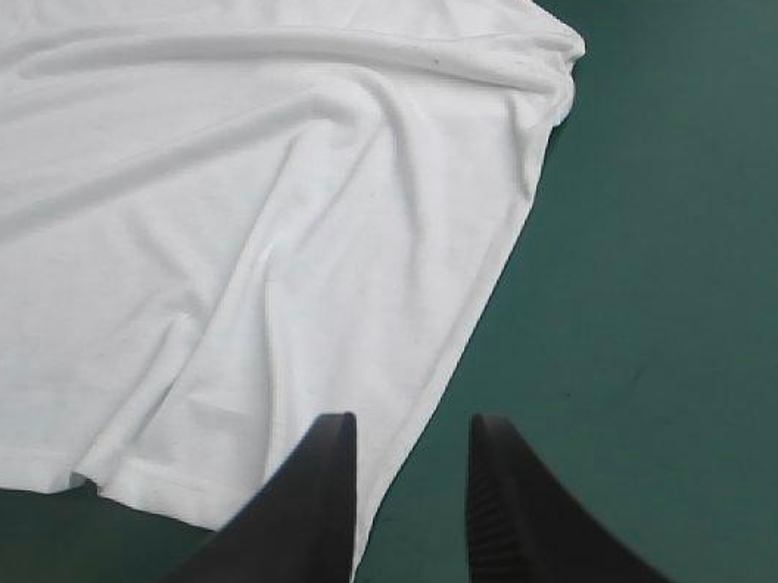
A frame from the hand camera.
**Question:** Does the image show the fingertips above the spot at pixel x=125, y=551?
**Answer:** yes

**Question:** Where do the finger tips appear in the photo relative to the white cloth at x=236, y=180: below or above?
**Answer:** below

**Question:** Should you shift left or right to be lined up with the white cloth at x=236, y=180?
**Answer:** left

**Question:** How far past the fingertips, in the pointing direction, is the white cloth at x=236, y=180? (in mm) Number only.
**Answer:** 327

